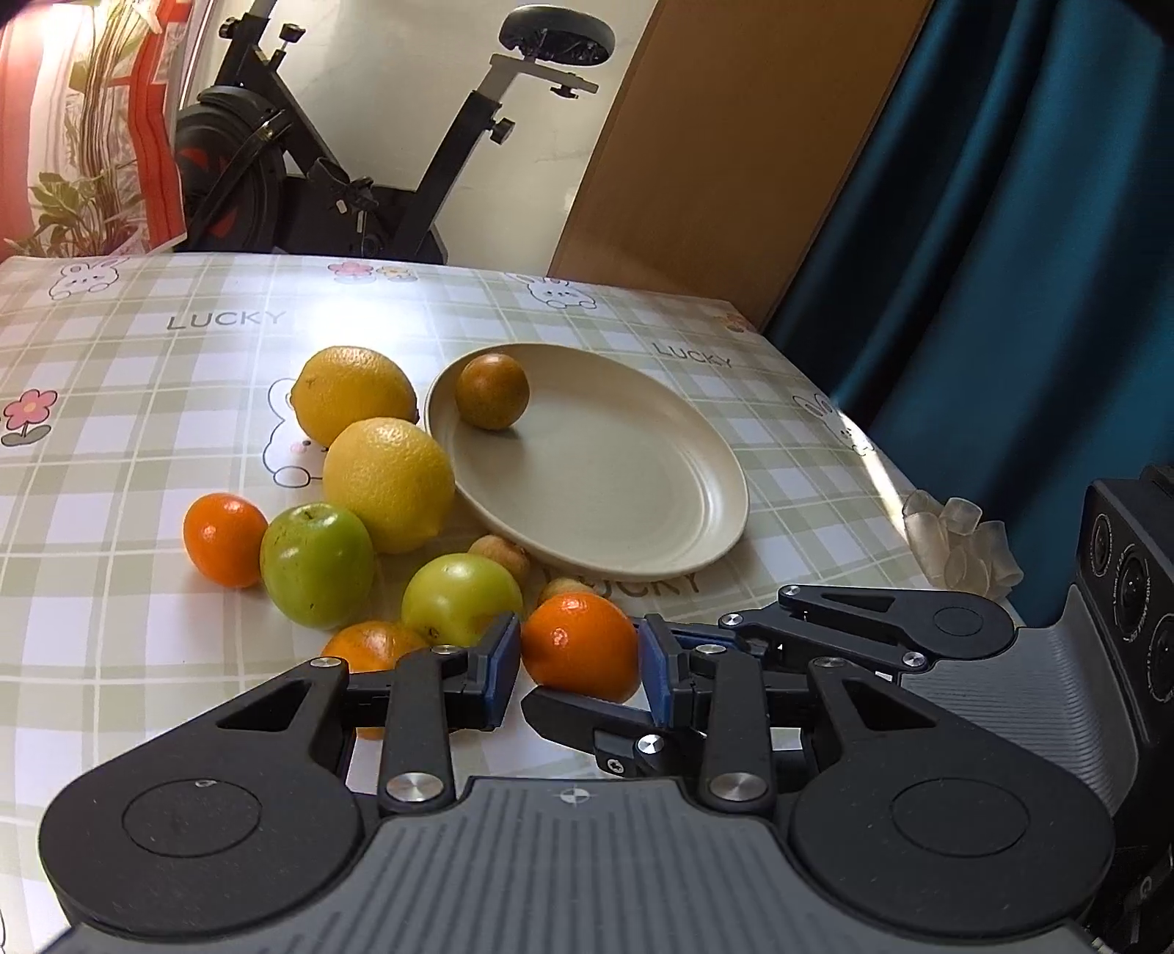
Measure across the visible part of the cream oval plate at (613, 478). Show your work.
Actual span ~ 18.3 cm
Edge pixels: (428, 395), (742, 530)
Span in pixels = sqrt((742 - 428)**2 + (530 - 395)**2) = 342 px
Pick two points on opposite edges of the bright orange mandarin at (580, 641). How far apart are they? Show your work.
Actual span ~ 2.6 cm
Edge pixels: (580, 593), (580, 693)
Span in pixels = 693 - 593 = 100 px
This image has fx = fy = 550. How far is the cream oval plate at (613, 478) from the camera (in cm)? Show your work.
Distance from the camera = focal length * actual span / span in pixels = 550 * 18.3 / 342 = 29.4 cm
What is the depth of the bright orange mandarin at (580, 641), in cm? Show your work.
Distance from the camera = focal length * actual span / span in pixels = 550 * 2.6 / 100 = 14.3 cm
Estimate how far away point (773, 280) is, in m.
0.66
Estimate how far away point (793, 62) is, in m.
0.47
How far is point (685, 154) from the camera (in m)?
0.57
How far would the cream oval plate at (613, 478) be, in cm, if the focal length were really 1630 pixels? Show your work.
Distance from the camera = focal length * actual span / span in pixels = 1630 * 18.3 / 342 = 87.2 cm
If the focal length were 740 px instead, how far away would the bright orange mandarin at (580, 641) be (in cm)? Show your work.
Distance from the camera = focal length * actual span / span in pixels = 740 * 2.6 / 100 = 19.2 cm
